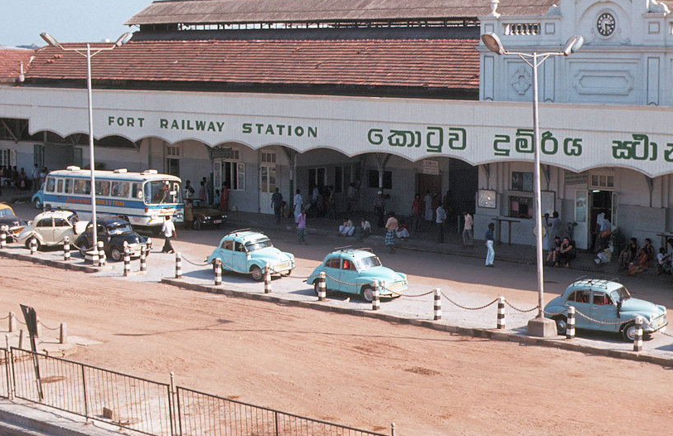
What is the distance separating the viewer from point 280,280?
36.2m

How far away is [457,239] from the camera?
4364 centimetres

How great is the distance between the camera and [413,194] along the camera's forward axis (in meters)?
48.9

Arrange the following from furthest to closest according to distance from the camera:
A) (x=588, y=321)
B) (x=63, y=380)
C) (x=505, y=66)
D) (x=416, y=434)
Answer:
(x=505, y=66)
(x=588, y=321)
(x=63, y=380)
(x=416, y=434)

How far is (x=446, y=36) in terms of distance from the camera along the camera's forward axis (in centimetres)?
4883

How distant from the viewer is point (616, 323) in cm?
2710

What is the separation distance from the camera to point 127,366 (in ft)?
82.9

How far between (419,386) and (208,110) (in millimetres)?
28078

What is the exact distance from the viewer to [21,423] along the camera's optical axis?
20.4m

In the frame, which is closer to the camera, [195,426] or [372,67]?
[195,426]

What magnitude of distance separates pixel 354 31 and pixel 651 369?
1279 inches

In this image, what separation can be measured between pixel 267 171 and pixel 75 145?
13.7m

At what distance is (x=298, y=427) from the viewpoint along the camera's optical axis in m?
19.8

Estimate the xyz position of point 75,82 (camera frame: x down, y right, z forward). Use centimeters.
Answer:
(-758, -1459, 6031)

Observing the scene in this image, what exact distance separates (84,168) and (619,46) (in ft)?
102

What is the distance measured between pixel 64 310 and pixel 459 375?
13589mm

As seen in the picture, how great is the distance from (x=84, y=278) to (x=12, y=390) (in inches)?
648

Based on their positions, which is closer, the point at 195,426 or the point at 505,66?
the point at 195,426

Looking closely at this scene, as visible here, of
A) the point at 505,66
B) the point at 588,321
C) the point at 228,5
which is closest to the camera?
the point at 588,321

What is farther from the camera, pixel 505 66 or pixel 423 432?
pixel 505 66

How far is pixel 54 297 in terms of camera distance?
3416cm

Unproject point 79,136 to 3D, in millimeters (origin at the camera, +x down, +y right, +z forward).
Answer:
(-4456, -14022, 58869)

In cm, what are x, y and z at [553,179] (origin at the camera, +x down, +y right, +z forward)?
(-148, 830, 4041)
